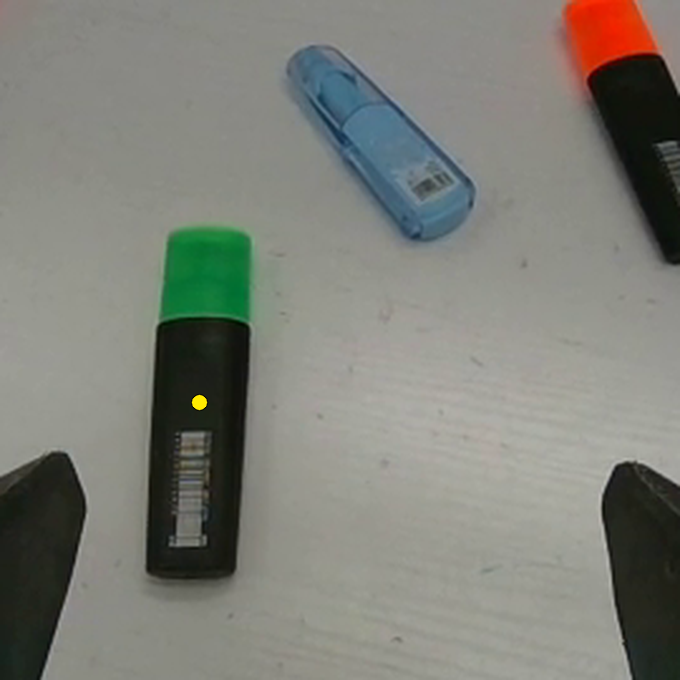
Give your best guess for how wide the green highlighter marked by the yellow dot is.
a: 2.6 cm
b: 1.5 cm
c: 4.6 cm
a: 2.6 cm

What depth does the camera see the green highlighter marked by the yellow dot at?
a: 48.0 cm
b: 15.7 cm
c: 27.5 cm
c: 27.5 cm

